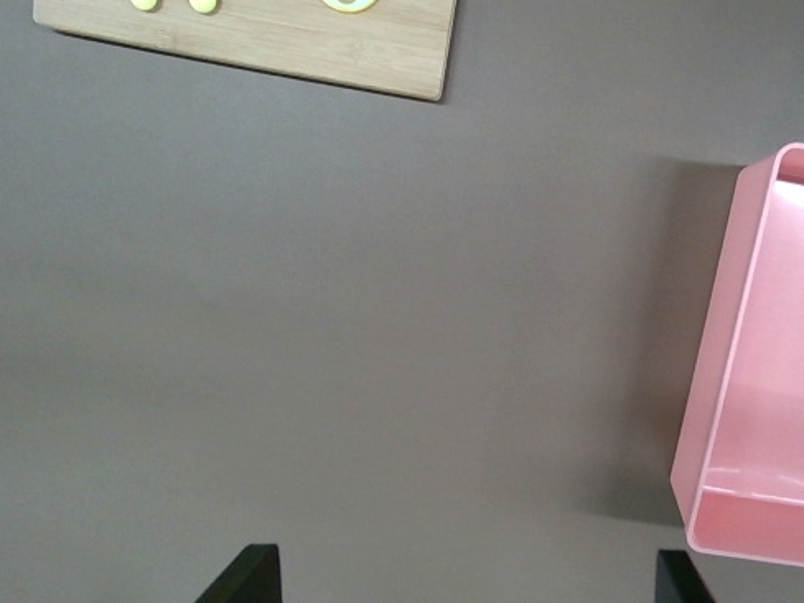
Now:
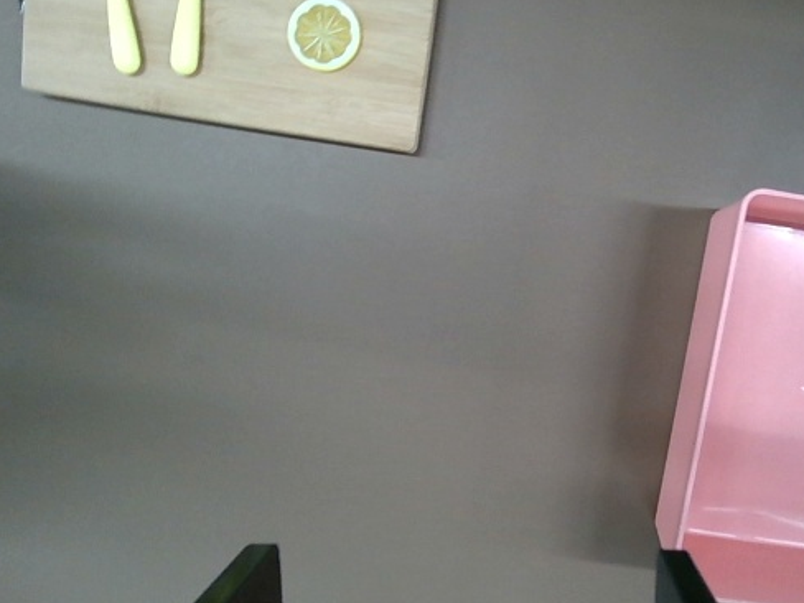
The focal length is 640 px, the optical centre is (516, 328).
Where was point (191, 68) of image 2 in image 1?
[210, 6]
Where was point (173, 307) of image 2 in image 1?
[190, 254]
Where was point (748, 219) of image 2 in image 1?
[780, 176]
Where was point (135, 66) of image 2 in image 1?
[152, 2]
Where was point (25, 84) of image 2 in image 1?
[37, 19]
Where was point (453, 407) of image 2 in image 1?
[472, 361]
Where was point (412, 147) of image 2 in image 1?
[436, 94]
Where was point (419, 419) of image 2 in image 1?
[437, 372]
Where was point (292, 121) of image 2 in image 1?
[313, 64]
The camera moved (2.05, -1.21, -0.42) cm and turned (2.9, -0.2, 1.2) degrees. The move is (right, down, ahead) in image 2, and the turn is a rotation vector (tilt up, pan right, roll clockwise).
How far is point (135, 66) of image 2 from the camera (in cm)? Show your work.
Same point in image 1: (152, 2)
Lens distortion: small
Without the rotation = (152, 2) rotated by (-2.9, 0.2, -1.2) degrees = (157, 50)
Disparity in x = 157 - 135 = 22 px
Pixels from centre = 157 - 516 = -359 px
Depth = (focal length * move right - pixels from centre * move ahead) / disparity = (640 * 2.05 - (-359) * (-0.42)) / 22 = (1312 - 150.78) / 22 = 1161.22 / 22 = 52.8 cm
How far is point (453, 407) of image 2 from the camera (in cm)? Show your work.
Same point in image 1: (472, 361)
Lens distortion: small
Without the rotation = (472, 361) rotated by (-2.9, 0.2, -1.2) degrees = (475, 394)
Disparity in x = 475 - 453 = 22 px
Pixels from centre = 475 - 516 = -41 px
Depth = (focal length * move right - pixels from centre * move ahead) / disparity = (640 * 2.05 - (-41) * (-0.42)) / 22 = (1312 - 17.22) / 22 = 1294.78 / 22 = 58.9 cm
